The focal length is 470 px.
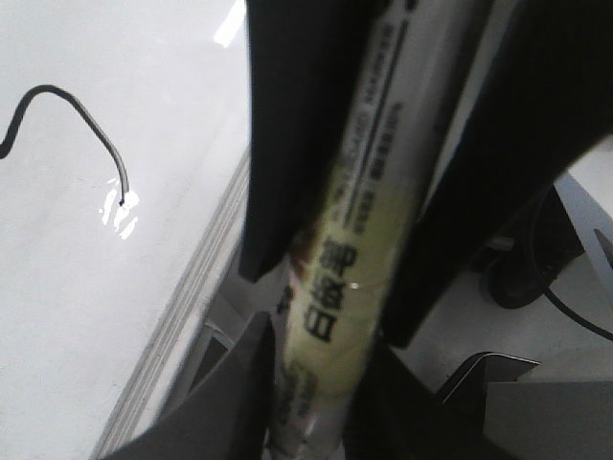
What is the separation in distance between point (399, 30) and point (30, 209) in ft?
0.59

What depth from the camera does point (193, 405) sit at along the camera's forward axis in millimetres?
72

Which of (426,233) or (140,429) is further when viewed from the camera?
(140,429)

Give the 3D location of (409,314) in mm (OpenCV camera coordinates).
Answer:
(18, 19, 85)

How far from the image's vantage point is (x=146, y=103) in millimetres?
227

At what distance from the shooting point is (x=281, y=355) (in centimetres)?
8.4

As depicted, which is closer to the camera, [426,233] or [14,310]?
[426,233]

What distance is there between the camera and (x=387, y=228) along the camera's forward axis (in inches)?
2.74

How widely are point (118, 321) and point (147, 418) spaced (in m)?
0.04

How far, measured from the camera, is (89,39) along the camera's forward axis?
0.711 ft

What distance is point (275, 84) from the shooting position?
0.07m

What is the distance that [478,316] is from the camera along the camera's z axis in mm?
1021

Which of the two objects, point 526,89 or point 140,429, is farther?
point 140,429

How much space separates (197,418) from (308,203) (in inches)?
1.43

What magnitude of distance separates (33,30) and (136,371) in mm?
152

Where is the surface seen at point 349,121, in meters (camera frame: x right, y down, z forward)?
(0.006, -0.013, 0.068)

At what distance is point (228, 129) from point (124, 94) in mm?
54

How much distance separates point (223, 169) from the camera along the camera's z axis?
0.25 meters

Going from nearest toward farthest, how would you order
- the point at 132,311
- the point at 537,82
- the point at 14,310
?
the point at 537,82 → the point at 14,310 → the point at 132,311

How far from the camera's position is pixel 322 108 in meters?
0.07

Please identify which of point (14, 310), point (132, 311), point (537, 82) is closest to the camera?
point (537, 82)

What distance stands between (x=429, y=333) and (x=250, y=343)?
0.98 metres

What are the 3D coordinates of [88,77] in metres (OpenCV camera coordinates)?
(-0.098, -0.060, 0.214)
